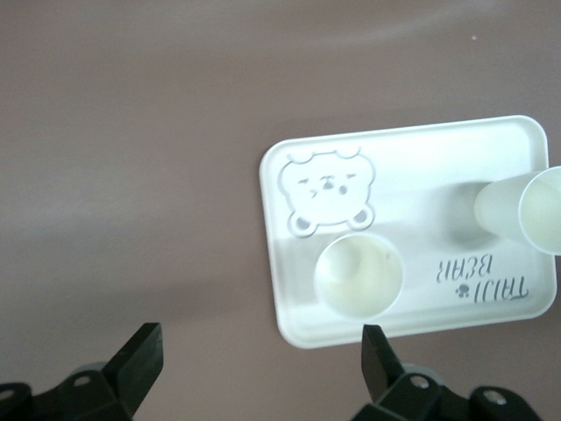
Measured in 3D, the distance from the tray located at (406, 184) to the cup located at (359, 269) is eleven centimetres.
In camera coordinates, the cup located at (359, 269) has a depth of thirty-seven centimetres.
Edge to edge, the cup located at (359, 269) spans nine centimetres.
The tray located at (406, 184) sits thirty-seven centimetres from the camera.
